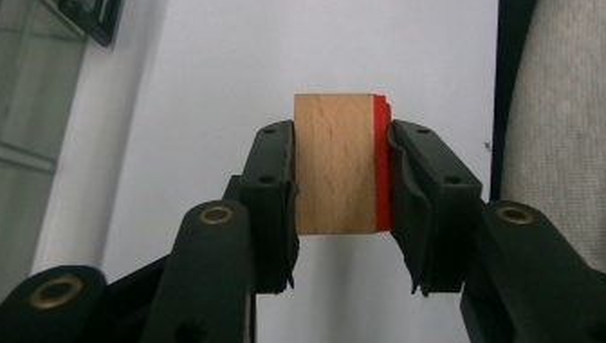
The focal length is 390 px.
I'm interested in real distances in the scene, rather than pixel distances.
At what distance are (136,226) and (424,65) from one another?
11.9 cm

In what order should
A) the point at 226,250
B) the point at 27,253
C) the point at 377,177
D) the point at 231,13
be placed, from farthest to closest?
1. the point at 231,13
2. the point at 27,253
3. the point at 377,177
4. the point at 226,250

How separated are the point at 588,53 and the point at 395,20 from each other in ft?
0.297

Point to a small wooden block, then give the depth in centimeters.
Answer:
(336, 165), 9.0 centimeters

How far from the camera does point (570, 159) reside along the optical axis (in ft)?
0.515

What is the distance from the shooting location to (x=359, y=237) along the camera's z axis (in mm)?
135

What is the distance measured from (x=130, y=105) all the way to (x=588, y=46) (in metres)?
0.192

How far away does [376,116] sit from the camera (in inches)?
3.60

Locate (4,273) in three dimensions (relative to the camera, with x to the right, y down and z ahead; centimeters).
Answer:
(-8.8, 3.0, 11.8)

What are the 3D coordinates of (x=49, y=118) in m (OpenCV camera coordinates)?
(-0.082, -0.017, 0.128)

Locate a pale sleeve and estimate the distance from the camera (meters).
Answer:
[603,116], 0.155 meters

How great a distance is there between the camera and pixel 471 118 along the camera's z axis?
0.144 metres

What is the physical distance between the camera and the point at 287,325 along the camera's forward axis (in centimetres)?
13.0

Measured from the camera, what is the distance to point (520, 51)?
0.187 m

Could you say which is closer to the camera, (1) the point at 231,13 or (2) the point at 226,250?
(2) the point at 226,250

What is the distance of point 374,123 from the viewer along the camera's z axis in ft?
0.300

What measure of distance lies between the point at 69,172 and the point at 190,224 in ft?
0.300

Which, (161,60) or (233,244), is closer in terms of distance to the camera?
(233,244)

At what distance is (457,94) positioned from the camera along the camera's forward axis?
145mm
